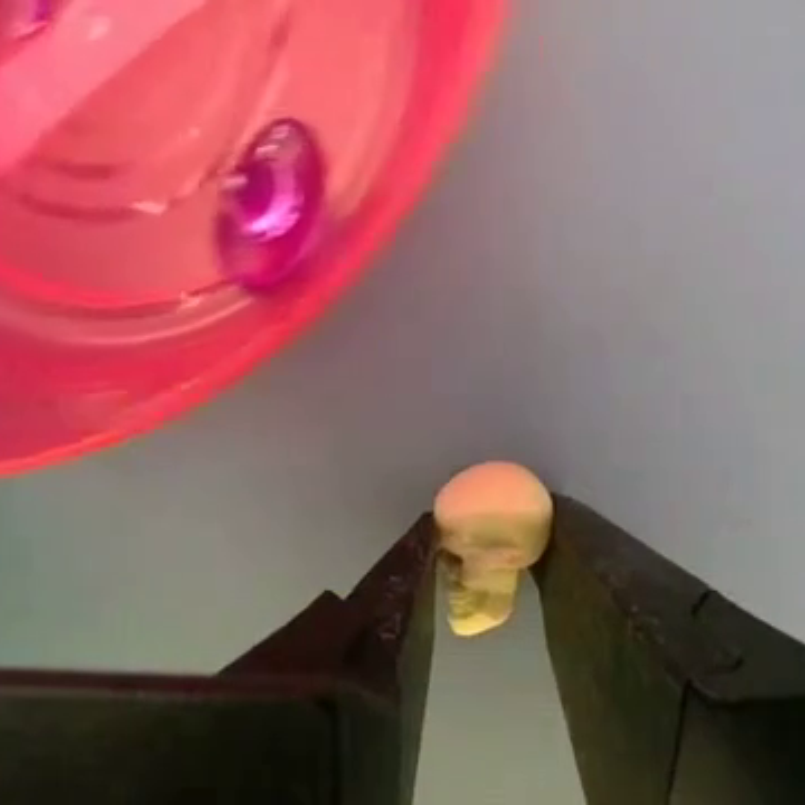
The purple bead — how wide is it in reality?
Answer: 14 mm.
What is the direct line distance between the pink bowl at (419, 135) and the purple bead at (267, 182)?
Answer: 22 mm.
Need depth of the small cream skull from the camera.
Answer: 96 mm.
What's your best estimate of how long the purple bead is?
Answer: 24 mm.
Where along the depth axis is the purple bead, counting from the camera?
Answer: 102 mm.
